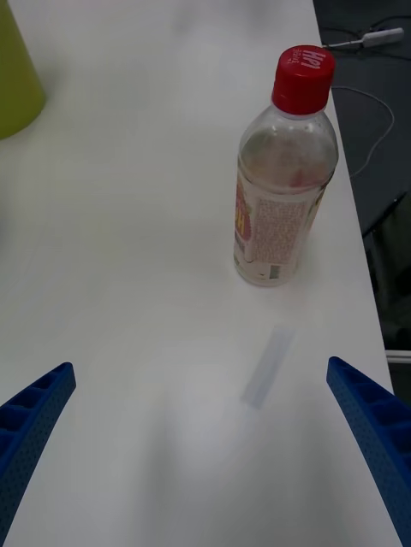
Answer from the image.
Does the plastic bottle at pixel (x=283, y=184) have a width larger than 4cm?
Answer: Yep
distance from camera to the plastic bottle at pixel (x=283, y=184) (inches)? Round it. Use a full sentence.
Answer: From where the picture was taken, the plastic bottle at pixel (x=283, y=184) is about 9in away.
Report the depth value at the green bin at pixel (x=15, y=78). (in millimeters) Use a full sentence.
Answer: The estimated depth of the green bin at pixel (x=15, y=78) from the camera is 437mm.
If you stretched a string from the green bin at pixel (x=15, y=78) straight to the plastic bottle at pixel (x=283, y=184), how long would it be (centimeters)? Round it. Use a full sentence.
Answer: As the crow flies, the green bin at pixel (x=15, y=78) to the plastic bottle at pixel (x=283, y=184) is 42cm.
